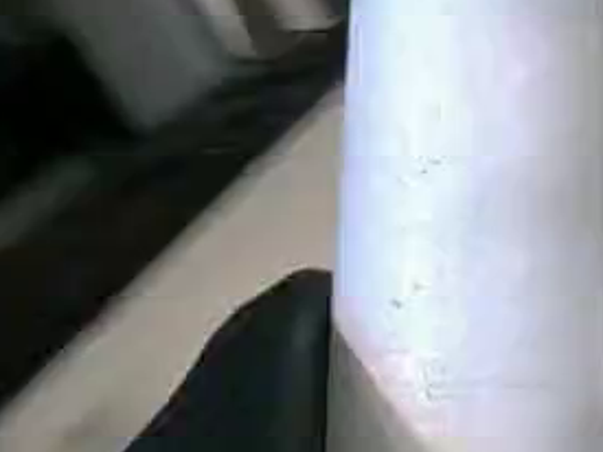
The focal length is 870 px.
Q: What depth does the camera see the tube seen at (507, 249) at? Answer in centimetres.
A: 7.9 cm
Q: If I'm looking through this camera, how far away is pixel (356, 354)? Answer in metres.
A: 0.084 m
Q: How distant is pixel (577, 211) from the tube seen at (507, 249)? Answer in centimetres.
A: 0.8 cm
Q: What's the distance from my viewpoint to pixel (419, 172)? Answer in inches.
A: 3.4 in
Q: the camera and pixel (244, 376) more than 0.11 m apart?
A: no
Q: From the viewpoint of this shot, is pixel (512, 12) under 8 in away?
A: yes
